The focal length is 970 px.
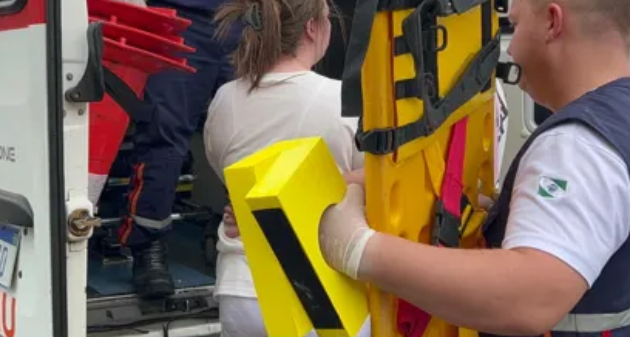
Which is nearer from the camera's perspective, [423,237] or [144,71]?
[423,237]

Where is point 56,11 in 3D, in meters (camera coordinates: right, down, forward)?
(-0.63, -0.38, 2.33)

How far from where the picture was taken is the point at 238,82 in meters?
2.76

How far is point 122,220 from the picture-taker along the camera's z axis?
379 cm

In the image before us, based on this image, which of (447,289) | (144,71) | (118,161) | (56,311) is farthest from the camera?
(118,161)

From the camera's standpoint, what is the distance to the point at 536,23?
68.9 inches

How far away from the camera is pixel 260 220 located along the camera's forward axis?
1.57 m

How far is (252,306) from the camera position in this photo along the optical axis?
2602 mm

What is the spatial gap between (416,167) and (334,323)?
1.02ft

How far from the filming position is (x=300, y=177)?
159 centimetres

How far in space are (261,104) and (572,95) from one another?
1084 mm

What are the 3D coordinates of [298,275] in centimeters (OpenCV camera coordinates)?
(-3, 18, 161)

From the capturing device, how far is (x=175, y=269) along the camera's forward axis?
408 cm

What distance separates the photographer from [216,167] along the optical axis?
9.49 ft

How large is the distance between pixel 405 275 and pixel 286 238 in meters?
0.20

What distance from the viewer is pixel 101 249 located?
13.9 feet

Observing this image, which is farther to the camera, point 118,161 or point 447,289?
point 118,161

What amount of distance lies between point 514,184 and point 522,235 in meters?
0.15

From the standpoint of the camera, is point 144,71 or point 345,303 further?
point 144,71

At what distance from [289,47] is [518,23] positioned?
0.99 meters

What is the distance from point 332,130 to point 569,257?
1.15 meters

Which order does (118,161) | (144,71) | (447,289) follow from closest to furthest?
(447,289), (144,71), (118,161)

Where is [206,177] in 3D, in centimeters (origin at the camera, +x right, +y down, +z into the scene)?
(-57, 4, 508)
